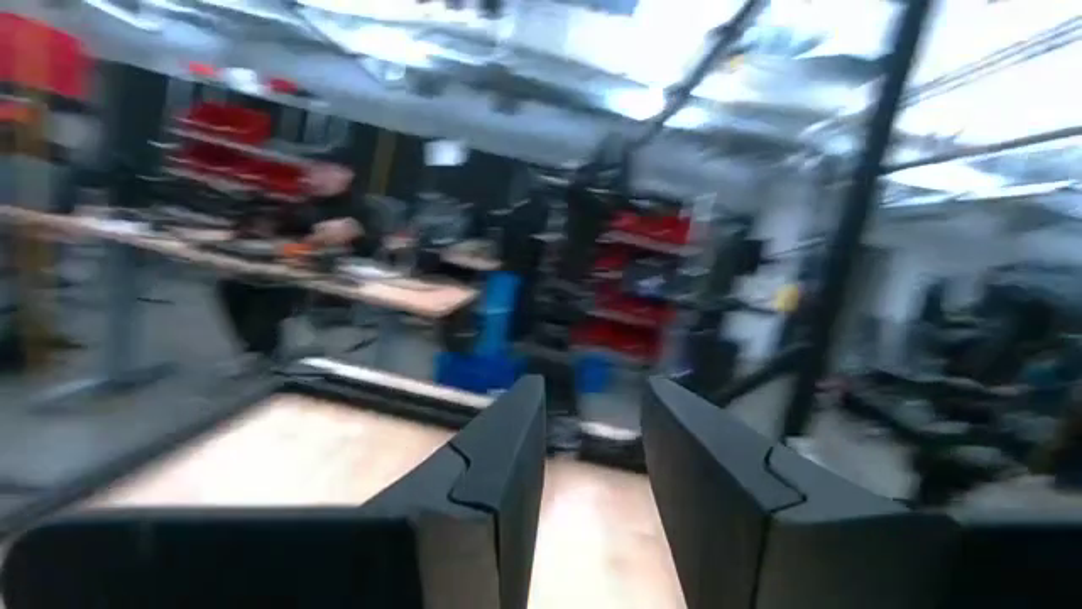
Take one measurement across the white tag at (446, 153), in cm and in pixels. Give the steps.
True span ≈ 33.6 cm
Edge pixels: (425, 153), (469, 153)
Span in the image = 469 - 425 = 44 px
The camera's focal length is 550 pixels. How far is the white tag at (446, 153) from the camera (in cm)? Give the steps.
Distance = focal length · true span / span in the image = 550 · 33.6 / 44 = 420.0 cm
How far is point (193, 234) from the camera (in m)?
2.142
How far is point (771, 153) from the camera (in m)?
4.447
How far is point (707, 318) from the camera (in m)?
3.831
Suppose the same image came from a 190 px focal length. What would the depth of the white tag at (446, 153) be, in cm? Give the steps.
Distance = focal length · true span / span in the image = 190 · 33.6 / 44 = 145.1 cm
